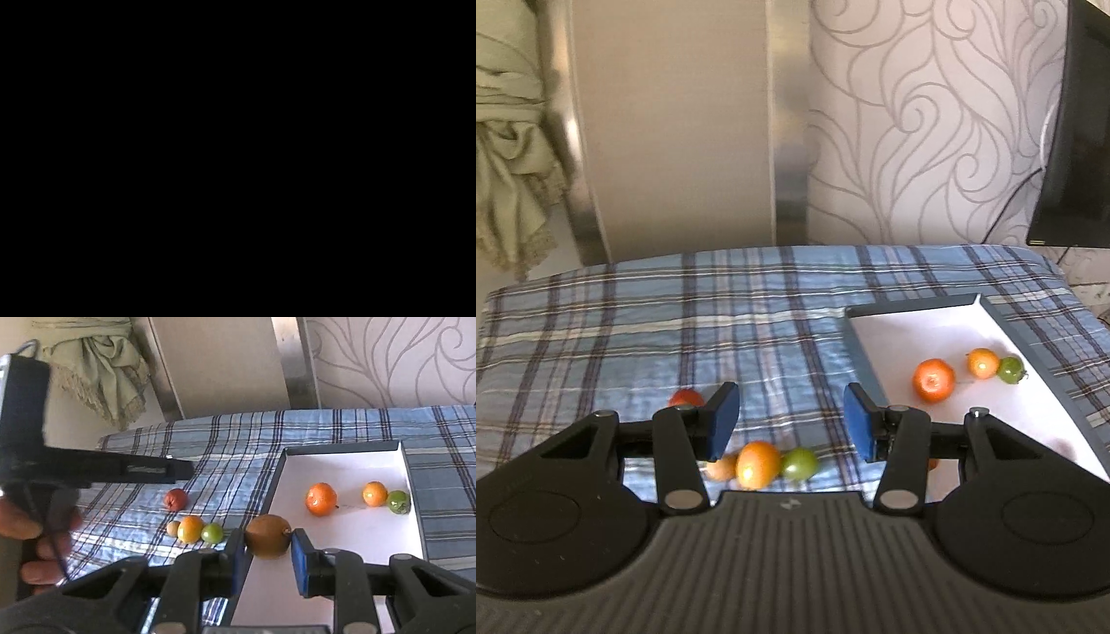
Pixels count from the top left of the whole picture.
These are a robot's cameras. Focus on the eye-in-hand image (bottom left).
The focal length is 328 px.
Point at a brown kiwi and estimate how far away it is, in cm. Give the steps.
Position in the image: (268, 536)
Endpoints: (264, 558), (270, 514)
Apparent size = sqrt((270 - 264)^2 + (558 - 514)^2) = 44 px
Physical size: about 1.9 cm
Depth = focal length * physical size / apparent size = 328 * 1.9 / 44 = 14.2 cm
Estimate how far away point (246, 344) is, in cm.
66.8
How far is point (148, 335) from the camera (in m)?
0.703
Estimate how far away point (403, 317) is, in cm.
58.7
